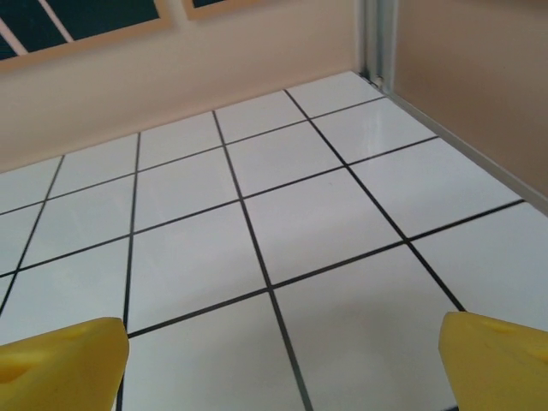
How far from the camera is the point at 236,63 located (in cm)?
45.9

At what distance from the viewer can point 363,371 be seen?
177 mm

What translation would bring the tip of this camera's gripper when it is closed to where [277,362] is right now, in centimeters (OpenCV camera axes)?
(0.0, 5.2, 9.6)

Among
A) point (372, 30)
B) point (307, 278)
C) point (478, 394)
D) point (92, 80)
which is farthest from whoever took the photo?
point (372, 30)

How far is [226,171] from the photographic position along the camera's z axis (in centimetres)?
33.7

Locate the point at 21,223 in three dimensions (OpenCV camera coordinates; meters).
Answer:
(-0.252, 0.014, 0.335)

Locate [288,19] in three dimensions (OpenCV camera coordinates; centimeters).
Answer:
(1.9, -25.1, 44.4)

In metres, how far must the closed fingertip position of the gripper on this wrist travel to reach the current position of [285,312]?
0.121

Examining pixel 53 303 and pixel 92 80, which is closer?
pixel 53 303

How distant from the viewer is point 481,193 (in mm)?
254

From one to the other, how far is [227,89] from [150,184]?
0.202 m

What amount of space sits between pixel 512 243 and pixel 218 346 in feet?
0.650

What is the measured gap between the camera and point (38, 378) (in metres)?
0.062

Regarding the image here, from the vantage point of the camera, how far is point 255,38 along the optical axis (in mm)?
447

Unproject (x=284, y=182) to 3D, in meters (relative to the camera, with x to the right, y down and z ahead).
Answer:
(0.010, -0.024, 0.307)

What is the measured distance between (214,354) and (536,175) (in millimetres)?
304

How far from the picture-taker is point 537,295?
0.190 metres

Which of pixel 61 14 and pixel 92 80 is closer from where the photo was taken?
pixel 61 14

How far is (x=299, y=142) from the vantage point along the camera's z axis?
13.92 inches

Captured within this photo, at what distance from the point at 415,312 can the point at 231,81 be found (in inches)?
15.32

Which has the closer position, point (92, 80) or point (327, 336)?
point (327, 336)

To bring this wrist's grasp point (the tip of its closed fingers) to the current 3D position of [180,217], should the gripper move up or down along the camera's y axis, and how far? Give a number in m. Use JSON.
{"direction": "up", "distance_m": 0.027}

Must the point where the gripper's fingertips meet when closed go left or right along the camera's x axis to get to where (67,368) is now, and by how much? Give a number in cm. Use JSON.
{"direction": "left", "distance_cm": 4.5}

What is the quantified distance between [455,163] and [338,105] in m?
0.159

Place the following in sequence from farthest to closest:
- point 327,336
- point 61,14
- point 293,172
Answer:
point 61,14
point 293,172
point 327,336

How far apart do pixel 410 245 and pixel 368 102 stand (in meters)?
0.218

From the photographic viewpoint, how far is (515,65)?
0.960 ft
